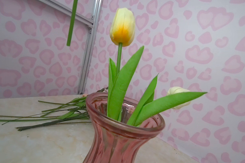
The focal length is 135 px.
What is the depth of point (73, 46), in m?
0.772
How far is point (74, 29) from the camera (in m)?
0.741
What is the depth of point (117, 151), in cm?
14.7
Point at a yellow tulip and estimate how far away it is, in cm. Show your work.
Pixel: (122, 28)
Endpoints: (119, 43), (127, 9)
Span in the image = sqrt((127 - 119)**2 + (43 - 9)**2) = 35 px
True span ~ 4.5 cm
Distance = focal length * true span / span in the image = 135 * 4.5 / 35 = 17.4 cm
